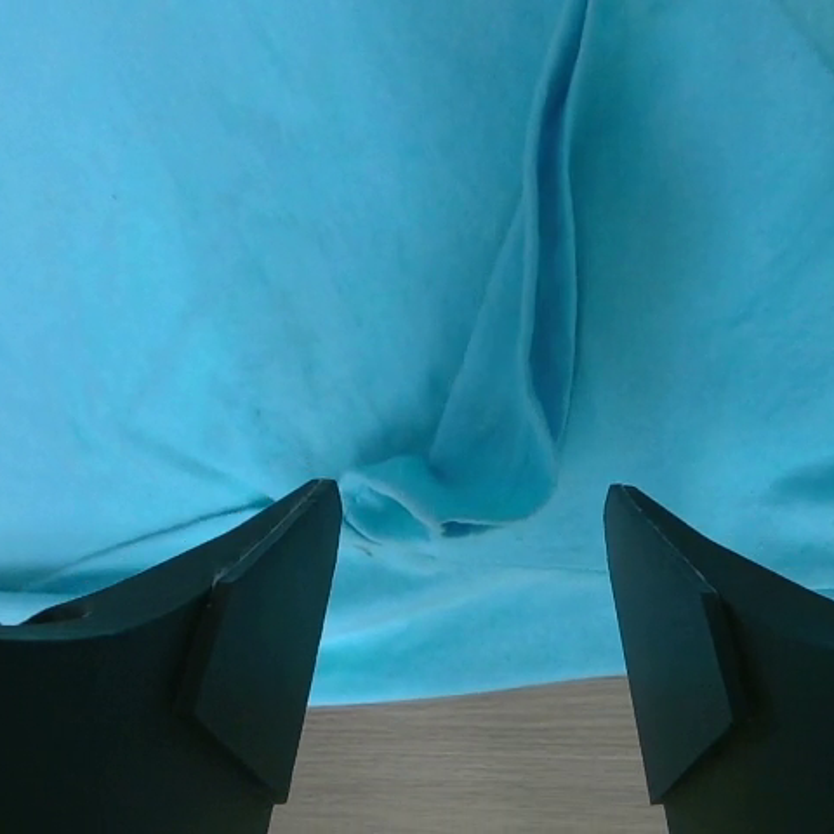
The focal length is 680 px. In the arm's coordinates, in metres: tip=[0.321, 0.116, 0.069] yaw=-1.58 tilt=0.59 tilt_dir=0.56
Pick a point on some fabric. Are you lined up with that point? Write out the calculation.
Fabric: at (480, 261)
Spot straight below the gripper: (521, 429)
Error right in the image ≈ -0.016 m
Error up in the image ≈ 0.042 m
Image right, in the arm's axes = (cos(yaw), sin(yaw)) = (cos(-1.58), sin(-1.58)) = (-0.009, -1.000)
Image up, in the arm's axes = (-sin(yaw), cos(yaw)) = (1.000, -0.009)
Move = error right × image right + error up × image up = -0.016 × (-0.009, -1.000) + 0.042 × (1.000, -0.009) = (0.042, 0.016) m
Goal = tip + move = (0.321, 0.116) + (0.042, 0.016) = (0.363, 0.132) m
Length of the move = √(0.042² + 0.016²) = 0.045 m
Lined up (within 0.02 m)? 0.045 ≥ 0.02, so no
